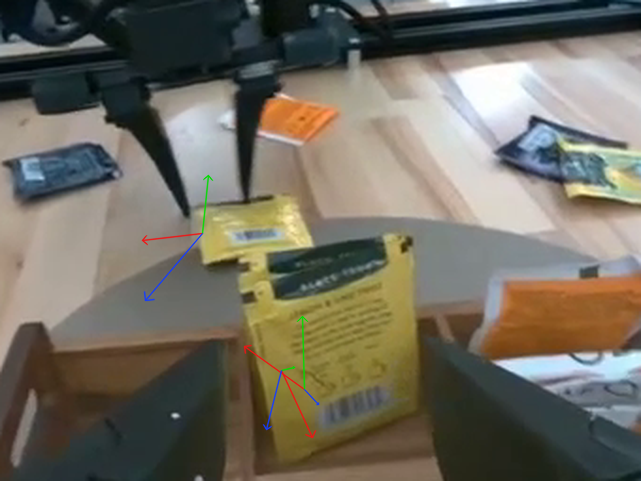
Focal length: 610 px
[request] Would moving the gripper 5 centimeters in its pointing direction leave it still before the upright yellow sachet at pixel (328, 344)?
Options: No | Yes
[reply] Yes
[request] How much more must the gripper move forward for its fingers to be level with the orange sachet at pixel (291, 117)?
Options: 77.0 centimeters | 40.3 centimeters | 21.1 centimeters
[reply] 40.3 centimeters
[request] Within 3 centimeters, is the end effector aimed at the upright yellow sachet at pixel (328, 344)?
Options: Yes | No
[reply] No
